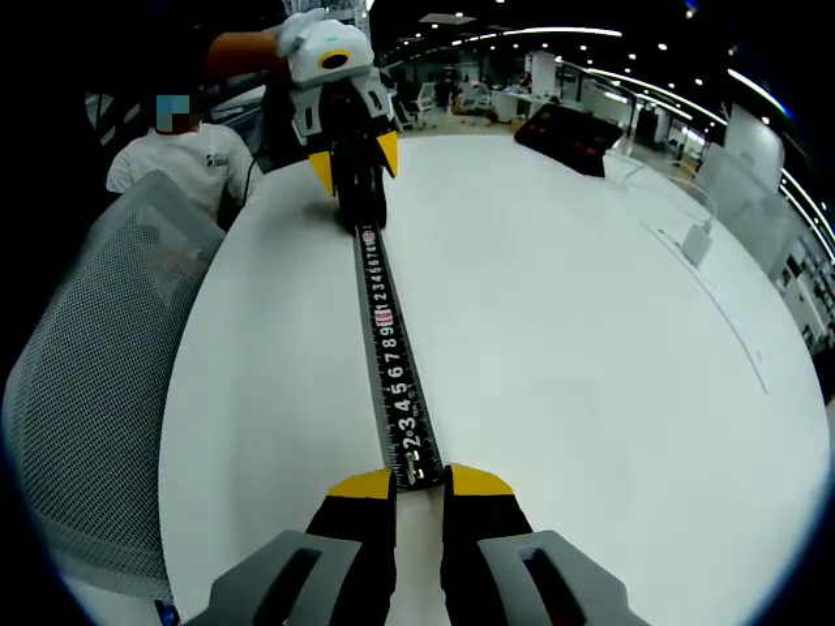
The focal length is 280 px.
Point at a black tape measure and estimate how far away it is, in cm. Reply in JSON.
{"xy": [415, 463], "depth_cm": 11.7}
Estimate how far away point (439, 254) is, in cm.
22.3
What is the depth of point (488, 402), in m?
0.14
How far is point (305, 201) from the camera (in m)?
0.33
